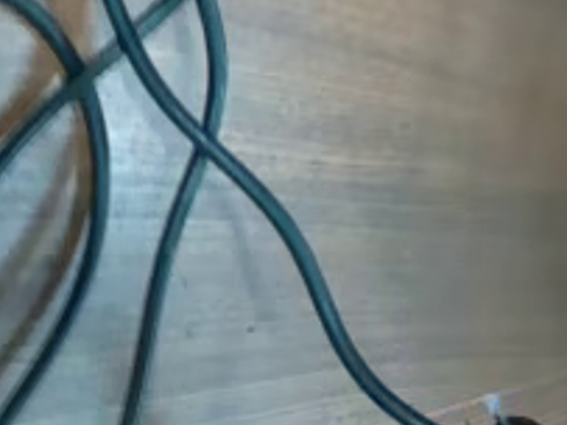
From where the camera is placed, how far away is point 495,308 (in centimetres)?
52.6

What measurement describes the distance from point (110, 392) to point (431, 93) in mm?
206

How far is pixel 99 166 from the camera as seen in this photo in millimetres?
273

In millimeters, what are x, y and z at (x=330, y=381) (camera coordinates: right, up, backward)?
(19, -72, -407)

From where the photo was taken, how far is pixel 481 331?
516 mm

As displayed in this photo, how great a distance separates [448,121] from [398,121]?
0.147 ft

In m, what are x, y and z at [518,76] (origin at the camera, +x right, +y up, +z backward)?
(0.118, 0.071, -0.486)

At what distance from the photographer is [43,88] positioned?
0.821 ft

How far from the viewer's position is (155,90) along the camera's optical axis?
28.5 cm

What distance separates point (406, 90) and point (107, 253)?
175 mm

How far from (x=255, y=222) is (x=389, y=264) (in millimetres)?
102

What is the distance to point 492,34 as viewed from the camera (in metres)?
0.457

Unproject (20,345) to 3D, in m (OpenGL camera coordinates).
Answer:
(-0.079, -0.040, -0.266)

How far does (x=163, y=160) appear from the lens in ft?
0.970

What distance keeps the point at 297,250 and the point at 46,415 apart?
4.96 inches

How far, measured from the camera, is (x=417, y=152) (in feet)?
1.388

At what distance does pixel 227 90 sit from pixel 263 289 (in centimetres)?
8.4

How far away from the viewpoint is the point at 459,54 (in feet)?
1.424
